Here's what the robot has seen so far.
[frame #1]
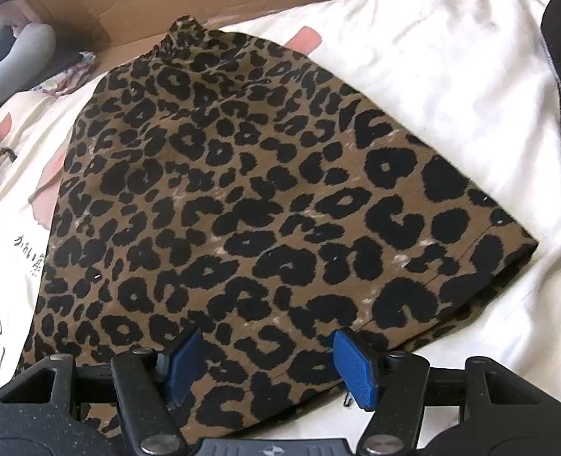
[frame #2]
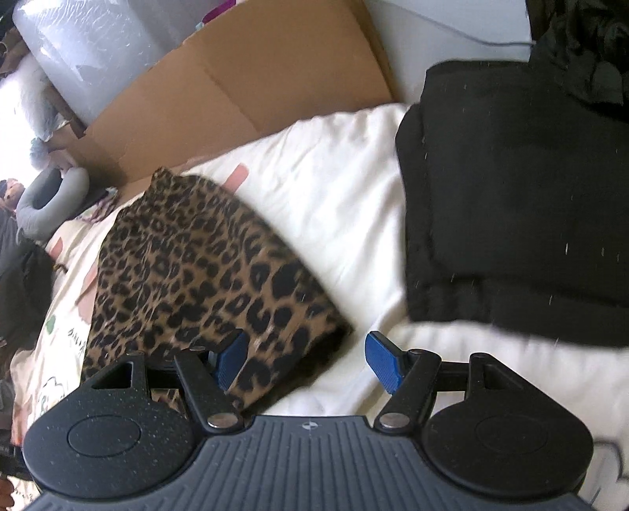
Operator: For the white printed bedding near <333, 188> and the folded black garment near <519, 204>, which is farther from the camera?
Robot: the white printed bedding
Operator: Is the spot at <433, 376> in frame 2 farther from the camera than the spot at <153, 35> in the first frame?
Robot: no
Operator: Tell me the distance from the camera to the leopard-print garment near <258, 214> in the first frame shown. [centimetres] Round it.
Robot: around 23cm
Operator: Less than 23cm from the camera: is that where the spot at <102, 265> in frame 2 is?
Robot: no
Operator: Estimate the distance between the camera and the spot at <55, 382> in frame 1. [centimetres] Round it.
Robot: around 7cm
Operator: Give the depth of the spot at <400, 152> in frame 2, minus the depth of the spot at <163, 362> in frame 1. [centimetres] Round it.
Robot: 15cm
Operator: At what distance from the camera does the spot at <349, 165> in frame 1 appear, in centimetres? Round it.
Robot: around 23cm
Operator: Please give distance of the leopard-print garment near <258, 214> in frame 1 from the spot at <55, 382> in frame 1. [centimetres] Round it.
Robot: around 17cm
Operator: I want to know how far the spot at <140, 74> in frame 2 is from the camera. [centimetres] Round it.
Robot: around 44cm
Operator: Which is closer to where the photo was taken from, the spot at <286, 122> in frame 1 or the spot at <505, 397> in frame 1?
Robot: the spot at <505, 397> in frame 1
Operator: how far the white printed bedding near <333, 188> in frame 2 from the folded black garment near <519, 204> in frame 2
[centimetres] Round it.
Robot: around 17cm
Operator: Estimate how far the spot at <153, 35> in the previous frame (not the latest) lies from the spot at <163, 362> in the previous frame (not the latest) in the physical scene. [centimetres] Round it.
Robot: around 71cm
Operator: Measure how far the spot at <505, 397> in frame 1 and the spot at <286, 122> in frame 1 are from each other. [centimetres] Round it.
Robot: around 24cm
